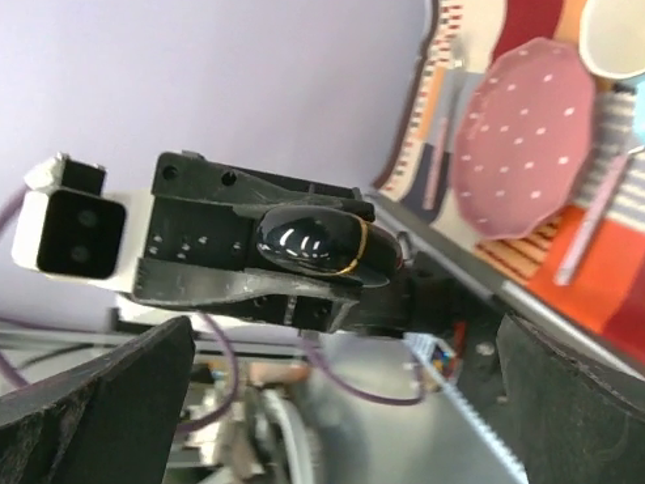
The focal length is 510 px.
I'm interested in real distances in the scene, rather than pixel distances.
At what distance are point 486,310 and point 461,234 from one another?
99 millimetres

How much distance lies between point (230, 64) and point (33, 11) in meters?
0.229

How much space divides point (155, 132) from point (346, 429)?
0.510 m

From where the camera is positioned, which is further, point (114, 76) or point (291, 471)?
point (291, 471)

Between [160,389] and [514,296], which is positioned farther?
[514,296]

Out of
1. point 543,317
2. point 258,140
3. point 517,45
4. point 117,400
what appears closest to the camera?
point 117,400

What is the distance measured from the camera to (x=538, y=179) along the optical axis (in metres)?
0.468

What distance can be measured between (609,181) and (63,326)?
74.4 centimetres

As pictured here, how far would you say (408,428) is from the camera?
24.46 inches

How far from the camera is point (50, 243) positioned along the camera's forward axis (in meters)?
0.247

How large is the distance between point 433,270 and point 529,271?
0.158 meters

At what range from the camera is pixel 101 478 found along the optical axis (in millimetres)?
96

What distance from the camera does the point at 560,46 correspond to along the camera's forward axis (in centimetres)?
45.1

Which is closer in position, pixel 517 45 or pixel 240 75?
pixel 517 45

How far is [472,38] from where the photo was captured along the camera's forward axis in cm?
61.0

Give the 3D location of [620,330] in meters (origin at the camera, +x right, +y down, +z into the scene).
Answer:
(0.226, 0.067, 0.370)

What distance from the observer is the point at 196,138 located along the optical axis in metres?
0.723

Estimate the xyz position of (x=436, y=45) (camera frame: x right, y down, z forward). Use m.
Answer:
(0.155, -0.267, 0.691)

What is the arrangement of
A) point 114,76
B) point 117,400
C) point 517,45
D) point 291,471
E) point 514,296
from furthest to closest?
point 291,471, point 114,76, point 517,45, point 514,296, point 117,400

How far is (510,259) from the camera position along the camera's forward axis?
492 millimetres

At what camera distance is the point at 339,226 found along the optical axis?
0.168 metres

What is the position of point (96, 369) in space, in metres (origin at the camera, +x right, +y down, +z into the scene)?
(-0.044, 0.025, 0.103)

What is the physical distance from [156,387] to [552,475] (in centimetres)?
9.1
